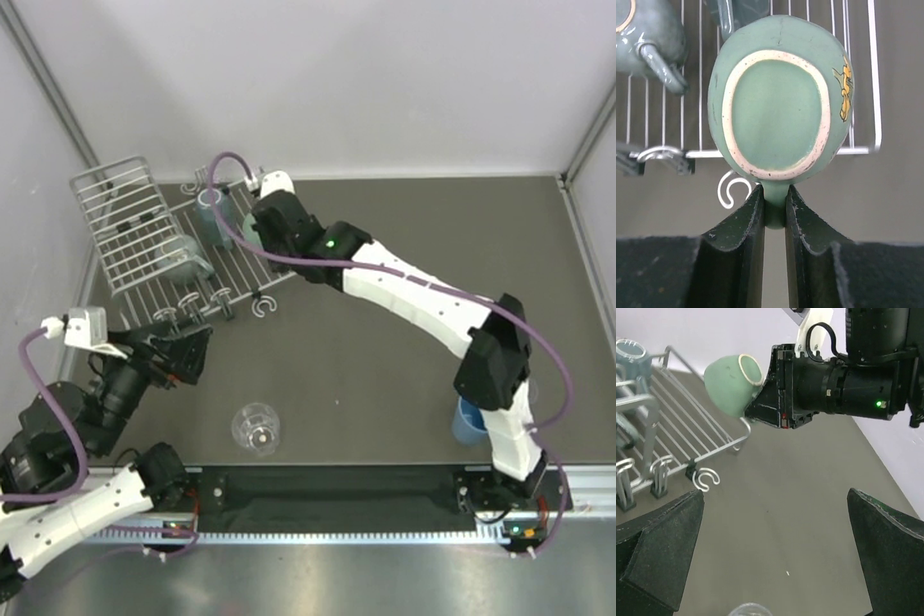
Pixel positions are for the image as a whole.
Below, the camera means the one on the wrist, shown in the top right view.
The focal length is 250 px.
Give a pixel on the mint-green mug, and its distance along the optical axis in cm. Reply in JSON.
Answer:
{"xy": [779, 96], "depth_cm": 9.4}

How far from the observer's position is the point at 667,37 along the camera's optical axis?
0.264m

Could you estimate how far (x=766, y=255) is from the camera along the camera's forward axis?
345 mm

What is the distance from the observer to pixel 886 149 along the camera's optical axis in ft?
1.135

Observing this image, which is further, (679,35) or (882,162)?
(882,162)

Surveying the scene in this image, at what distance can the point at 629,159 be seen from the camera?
0.910ft

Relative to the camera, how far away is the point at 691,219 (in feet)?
1.167

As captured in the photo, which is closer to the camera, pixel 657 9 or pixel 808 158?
pixel 808 158

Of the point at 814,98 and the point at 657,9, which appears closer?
the point at 814,98

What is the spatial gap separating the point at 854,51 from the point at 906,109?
0.370ft

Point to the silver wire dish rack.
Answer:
(859, 151)

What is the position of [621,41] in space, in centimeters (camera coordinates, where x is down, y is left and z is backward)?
(-10.8, 14.2, -24.7)

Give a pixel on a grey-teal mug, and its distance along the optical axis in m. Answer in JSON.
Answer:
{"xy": [628, 26], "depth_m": 0.244}

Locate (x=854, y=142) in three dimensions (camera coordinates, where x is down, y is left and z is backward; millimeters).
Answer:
(-17, -120, -349)

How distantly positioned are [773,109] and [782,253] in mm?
293

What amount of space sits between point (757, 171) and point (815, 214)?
1.13 inches

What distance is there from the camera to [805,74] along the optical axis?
9.1cm

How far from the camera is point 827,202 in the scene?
34.5cm

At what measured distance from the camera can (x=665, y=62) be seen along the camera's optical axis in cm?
25.9

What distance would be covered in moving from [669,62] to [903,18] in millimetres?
332
